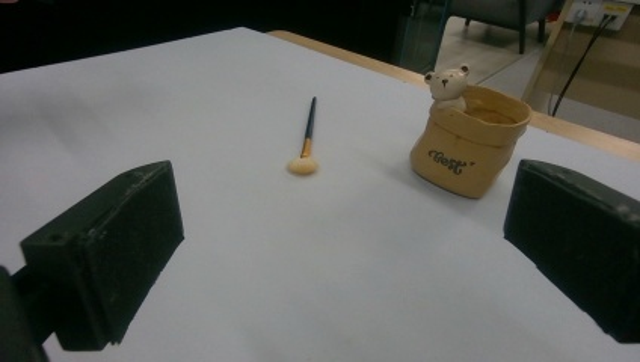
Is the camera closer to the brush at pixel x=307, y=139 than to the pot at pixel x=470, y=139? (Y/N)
N
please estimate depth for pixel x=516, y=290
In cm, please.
approx. 22.0 cm
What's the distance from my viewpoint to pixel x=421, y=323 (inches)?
approx. 7.9 in
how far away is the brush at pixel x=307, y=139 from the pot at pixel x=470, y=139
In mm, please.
approx. 160 mm
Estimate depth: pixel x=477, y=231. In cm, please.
approx. 26.2 cm
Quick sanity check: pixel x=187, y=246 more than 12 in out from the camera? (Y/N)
N
